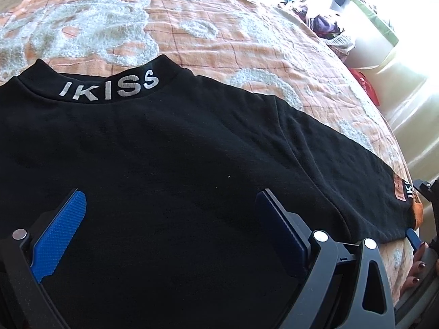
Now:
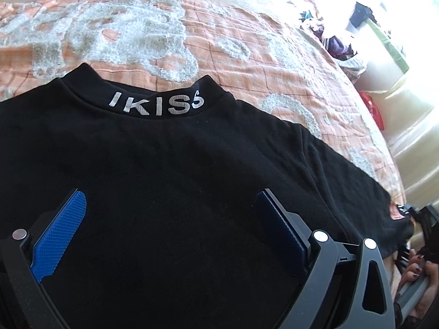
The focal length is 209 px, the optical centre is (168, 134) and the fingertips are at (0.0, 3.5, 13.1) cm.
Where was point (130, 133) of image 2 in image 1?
[79, 119]
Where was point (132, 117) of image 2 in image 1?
[82, 103]
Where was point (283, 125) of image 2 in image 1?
[254, 98]
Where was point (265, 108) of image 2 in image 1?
[234, 83]
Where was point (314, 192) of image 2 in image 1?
[296, 167]
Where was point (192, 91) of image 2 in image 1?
[142, 71]
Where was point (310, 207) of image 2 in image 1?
[292, 185]
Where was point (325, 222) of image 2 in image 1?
[313, 201]
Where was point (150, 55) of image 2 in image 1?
[109, 45]
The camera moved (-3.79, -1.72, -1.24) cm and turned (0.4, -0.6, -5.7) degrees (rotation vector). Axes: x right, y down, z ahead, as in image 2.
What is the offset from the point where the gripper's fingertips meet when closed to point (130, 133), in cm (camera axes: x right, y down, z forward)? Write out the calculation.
Same point in image 1: (79, 119)
Lens distortion: too large to triangulate
Depth by eye: about 17.0 cm
Right of the camera = (x - centre x) * depth / focal length = (130 - 168) * 17.0 / 209 = -3.1 cm
Down from the camera = (y - centre y) * depth / focal length = (133 - 134) * 17.0 / 209 = -0.1 cm
From the fingertips = (right, down, depth) - fingertips = (-3.1, -0.1, 17.0) - (0.0, 3.5, 13.1) = (-3.1, -3.6, 3.9) cm
Between the fingers? no
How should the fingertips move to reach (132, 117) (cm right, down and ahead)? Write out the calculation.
Same point in image 1: (82, 103)
Lens distortion: too large to triangulate
Depth by eye: about 18.0 cm
Right of the camera = (x - centre x) * depth / focal length = (132 - 168) * 18.0 / 209 = -3.1 cm
Down from the camera = (y - centre y) * depth / focal length = (117 - 134) * 18.0 / 209 = -1.5 cm
From the fingertips = (right, down, depth) - fingertips = (-3.1, -1.5, 18.0) - (0.0, 3.5, 13.1) = (-3.1, -5.0, 4.9) cm
Between the fingers? no
